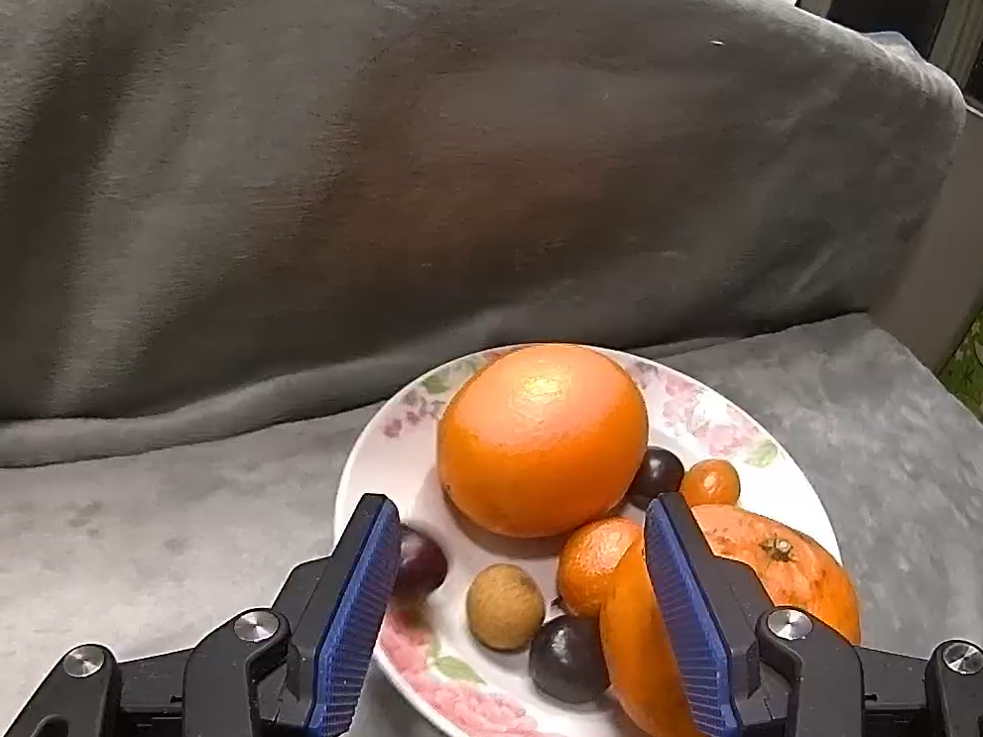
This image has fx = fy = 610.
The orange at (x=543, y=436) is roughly 7 centimeters across.
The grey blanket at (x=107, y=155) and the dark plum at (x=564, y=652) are 21 centimeters apart.
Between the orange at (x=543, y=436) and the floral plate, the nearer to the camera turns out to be the floral plate.
